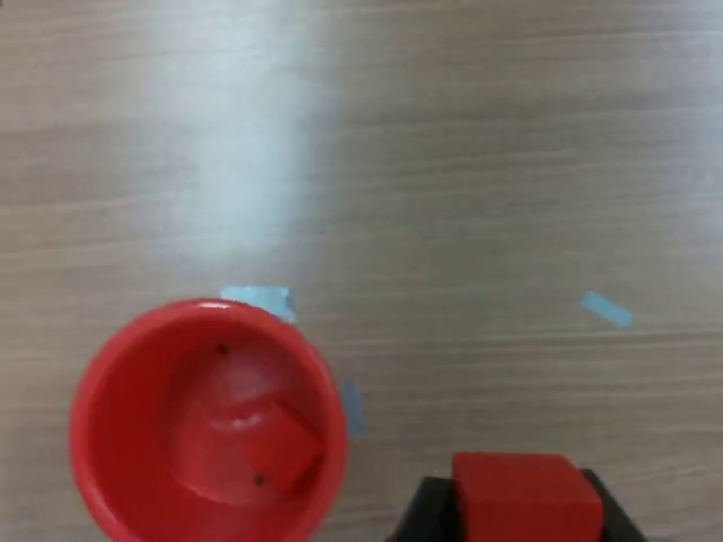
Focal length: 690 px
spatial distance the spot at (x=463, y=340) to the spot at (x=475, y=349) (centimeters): 0.7
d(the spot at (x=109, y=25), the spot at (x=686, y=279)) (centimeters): 29.2
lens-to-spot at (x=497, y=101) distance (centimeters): 32.5
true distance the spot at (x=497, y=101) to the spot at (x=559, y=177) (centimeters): 4.6
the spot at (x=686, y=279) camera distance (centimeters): 31.8
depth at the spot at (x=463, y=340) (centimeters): 31.6
